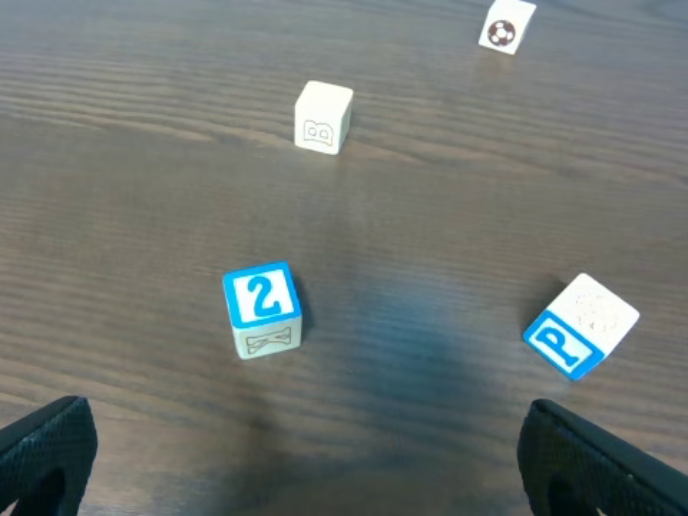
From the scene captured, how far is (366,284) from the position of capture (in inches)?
9.68

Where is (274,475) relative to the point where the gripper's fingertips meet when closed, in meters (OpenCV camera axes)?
(-0.019, 0.055, 0.093)

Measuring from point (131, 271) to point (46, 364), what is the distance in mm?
60

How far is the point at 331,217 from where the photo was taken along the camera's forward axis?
27.1 centimetres

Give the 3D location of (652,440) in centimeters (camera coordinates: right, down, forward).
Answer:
(13.4, 8.0, 21.3)

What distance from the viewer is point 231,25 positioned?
38.7 cm

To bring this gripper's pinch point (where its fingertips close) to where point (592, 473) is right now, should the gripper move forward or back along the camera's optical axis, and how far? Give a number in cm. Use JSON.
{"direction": "back", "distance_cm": 1.9}

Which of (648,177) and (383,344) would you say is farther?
(648,177)

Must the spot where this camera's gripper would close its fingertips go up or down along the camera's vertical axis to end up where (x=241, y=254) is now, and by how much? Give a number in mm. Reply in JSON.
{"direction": "up", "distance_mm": 36}

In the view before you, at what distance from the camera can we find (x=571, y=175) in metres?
0.31

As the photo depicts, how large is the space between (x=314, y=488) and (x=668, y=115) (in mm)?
358

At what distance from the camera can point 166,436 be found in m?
0.19

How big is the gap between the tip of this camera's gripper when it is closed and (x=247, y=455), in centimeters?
11.2

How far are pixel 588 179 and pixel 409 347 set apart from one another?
0.17 metres

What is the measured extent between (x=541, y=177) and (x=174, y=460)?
265 millimetres

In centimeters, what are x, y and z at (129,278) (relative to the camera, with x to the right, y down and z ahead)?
(-11.2, 1.1, 23.4)

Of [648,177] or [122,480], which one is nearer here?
[122,480]

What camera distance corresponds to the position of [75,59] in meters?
0.34

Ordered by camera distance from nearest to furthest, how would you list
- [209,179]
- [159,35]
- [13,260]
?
[13,260] < [209,179] < [159,35]

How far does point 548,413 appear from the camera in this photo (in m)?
0.09

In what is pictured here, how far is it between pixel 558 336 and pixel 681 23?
1.289ft

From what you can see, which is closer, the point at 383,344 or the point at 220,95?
the point at 383,344

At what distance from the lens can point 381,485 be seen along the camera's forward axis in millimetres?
190

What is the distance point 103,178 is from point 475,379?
23.8cm

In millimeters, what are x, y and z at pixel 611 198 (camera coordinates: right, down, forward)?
(163, -37, 300)

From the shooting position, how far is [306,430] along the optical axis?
19.9 cm

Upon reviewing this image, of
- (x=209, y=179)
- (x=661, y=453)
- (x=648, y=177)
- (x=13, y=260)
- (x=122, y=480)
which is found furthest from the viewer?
(x=648, y=177)
